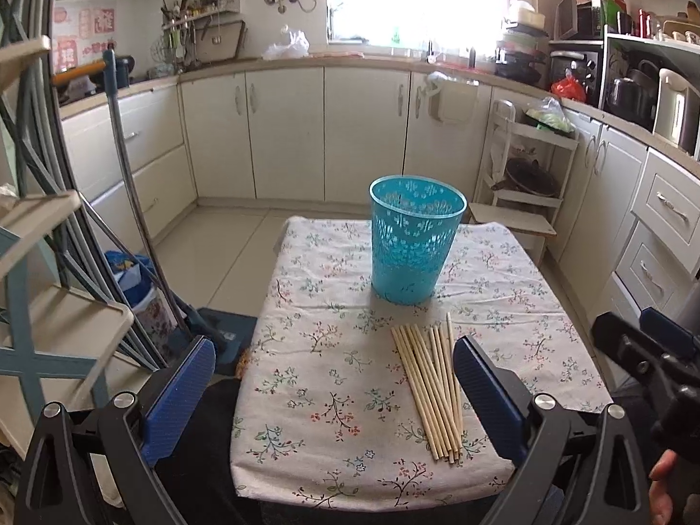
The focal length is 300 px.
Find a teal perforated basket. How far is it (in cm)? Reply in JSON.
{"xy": [416, 253], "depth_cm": 37.4}
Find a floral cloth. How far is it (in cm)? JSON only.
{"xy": [334, 375], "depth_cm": 33.8}
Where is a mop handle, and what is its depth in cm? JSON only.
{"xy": [127, 173], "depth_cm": 42.9}
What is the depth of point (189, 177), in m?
1.474
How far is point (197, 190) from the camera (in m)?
1.563
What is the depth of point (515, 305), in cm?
42.7
